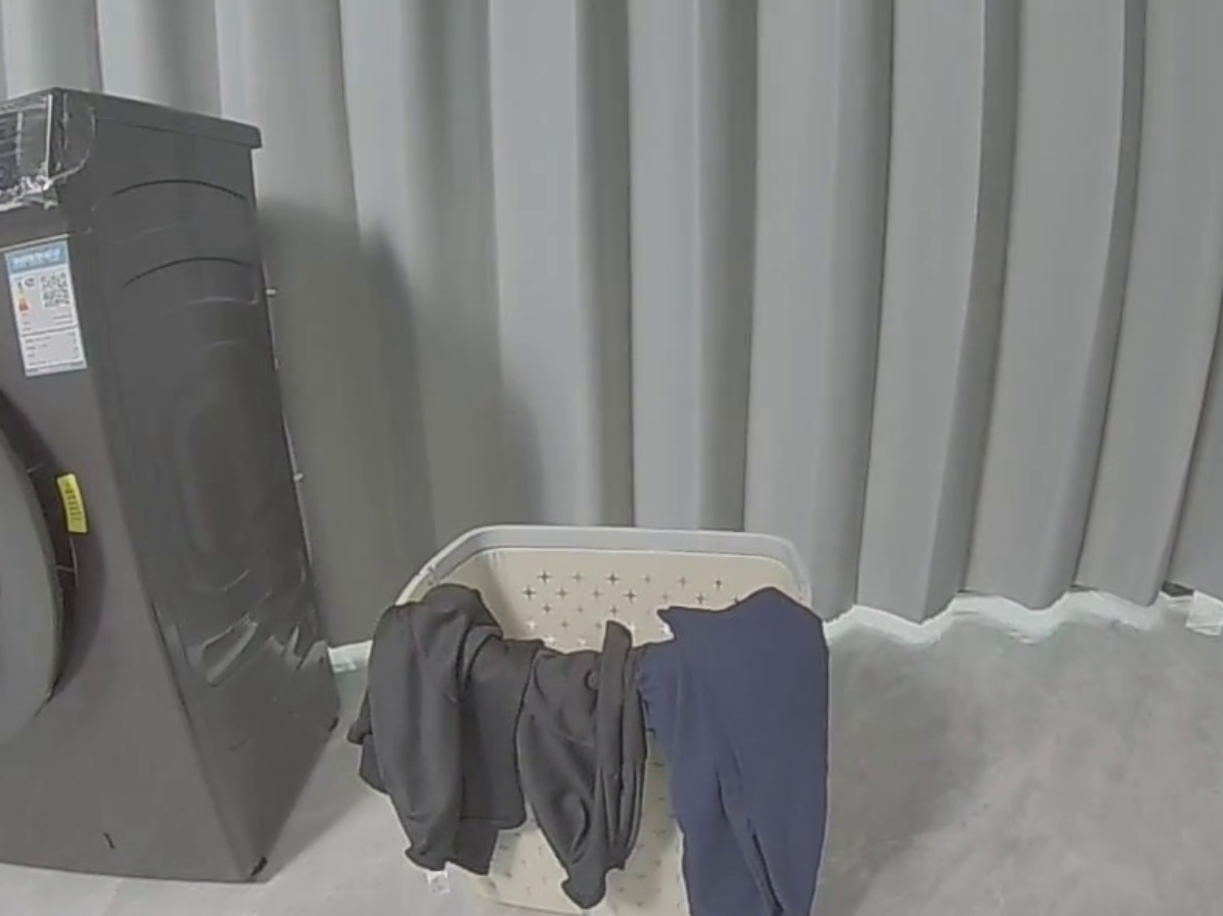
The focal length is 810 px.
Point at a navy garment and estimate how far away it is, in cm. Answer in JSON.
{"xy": [737, 676], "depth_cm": 62.3}
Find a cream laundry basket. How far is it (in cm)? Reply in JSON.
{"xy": [551, 585], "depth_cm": 92.0}
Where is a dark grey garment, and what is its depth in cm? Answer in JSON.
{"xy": [582, 743], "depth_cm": 66.9}
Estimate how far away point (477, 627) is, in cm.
67.6
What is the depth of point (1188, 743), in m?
1.057
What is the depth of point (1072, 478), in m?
1.291
